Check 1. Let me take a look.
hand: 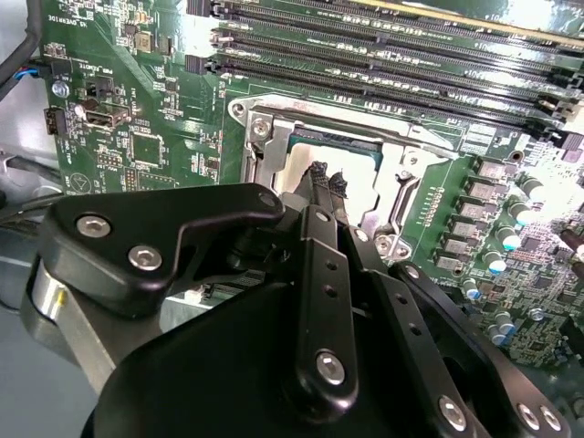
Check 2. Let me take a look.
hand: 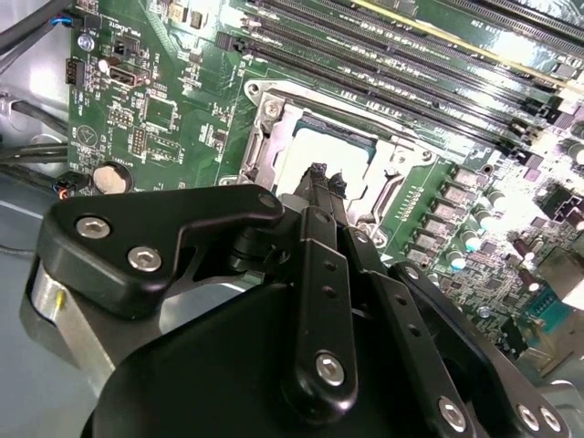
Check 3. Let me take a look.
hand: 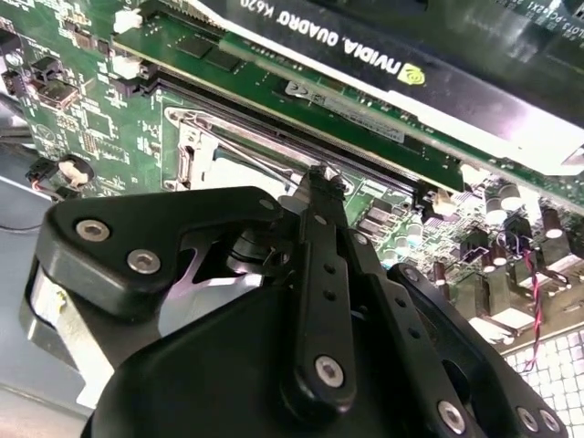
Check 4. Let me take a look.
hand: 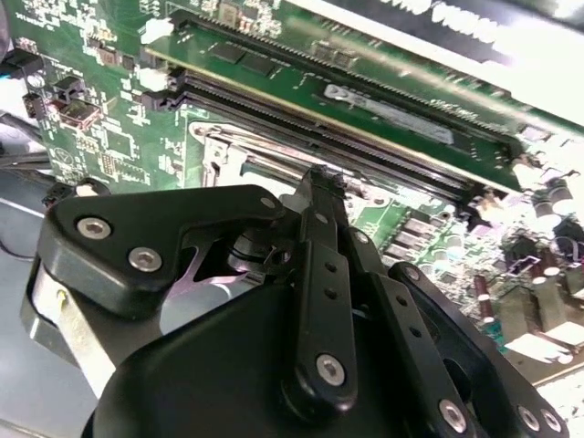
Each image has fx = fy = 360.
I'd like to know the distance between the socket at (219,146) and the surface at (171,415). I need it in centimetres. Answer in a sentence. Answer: The distance separating the socket at (219,146) and the surface at (171,415) is roughly 13.8 cm.
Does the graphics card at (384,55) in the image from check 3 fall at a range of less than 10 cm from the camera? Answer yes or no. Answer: yes
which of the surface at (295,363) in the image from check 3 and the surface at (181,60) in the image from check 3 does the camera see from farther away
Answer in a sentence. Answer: As for the surface at (295,363) in the image from check 3 and the surface at (181,60) in the image from check 3, the farther away is the surface at (181,60) in the image from check 3.
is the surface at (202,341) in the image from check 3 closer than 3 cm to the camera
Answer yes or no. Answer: no
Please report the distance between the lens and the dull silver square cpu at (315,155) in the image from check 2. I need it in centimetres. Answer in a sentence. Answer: The dull silver square cpu at (315,155) in the image from check 2 has a depth from the camera of 18.5 cm.
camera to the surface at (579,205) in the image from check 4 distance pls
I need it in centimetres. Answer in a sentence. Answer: The z-distance from the camera to the surface at (579,205) in the image from check 4 is 15.2 cm.
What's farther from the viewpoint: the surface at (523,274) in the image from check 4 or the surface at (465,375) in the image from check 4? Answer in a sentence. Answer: Out of the surface at (523,274) in the image from check 4 and the surface at (465,375) in the image from check 4, the one further from the camera is the surface at (523,274) in the image from check 4.
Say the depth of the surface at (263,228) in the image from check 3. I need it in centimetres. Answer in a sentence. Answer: The distance from the camera to the surface at (263,228) in the image from check 3 comes out to 11.0 cm.
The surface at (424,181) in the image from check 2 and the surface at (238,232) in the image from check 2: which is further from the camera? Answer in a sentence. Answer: Ranking the surface at (424,181) in the image from check 2 and the surface at (238,232) in the image from check 2 by depth, the farther comes out as the surface at (424,181) in the image from check 2.
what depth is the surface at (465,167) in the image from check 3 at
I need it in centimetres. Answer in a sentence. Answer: The scene depth at the surface at (465,167) in the image from check 3 is 13.6 cm.
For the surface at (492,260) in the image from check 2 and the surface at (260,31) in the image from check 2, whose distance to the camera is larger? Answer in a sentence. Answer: Of the surface at (492,260) in the image from check 2 and the surface at (260,31) in the image from check 2, the more distant from the viewpoint is the surface at (492,260) in the image from check 2.
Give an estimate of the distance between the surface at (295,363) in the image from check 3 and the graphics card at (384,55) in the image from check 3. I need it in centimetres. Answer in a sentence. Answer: In the real scene, the surface at (295,363) in the image from check 3 and the graphics card at (384,55) in the image from check 3 are separated by 5.7 cm, point to point.
